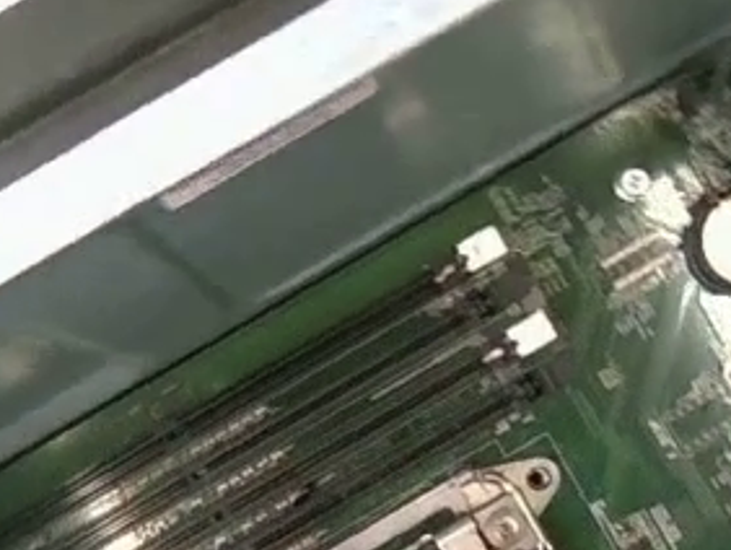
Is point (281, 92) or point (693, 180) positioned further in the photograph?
point (693, 180)

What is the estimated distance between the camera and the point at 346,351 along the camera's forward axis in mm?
229

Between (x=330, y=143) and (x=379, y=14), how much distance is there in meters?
0.06

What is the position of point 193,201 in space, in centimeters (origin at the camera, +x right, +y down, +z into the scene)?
(-2.2, -0.9, 13.3)

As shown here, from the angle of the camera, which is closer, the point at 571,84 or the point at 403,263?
the point at 571,84

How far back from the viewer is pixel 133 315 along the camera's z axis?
6.76 inches

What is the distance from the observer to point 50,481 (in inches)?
8.91

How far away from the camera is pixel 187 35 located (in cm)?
8.5

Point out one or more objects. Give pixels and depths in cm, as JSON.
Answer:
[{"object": "metal wall", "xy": [348, 76], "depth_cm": 8.5}]

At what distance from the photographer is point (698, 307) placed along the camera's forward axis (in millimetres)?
232

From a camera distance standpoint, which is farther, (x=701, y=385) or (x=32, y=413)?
(x=701, y=385)

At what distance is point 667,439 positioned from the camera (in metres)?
0.23

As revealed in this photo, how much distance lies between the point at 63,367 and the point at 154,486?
5.2 centimetres

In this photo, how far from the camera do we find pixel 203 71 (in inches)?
3.34

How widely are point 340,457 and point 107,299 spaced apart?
86 millimetres

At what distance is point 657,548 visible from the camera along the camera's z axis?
22.5cm

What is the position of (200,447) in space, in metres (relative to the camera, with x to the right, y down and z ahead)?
(-0.037, 0.038, 0.227)

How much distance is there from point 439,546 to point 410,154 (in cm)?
8.9
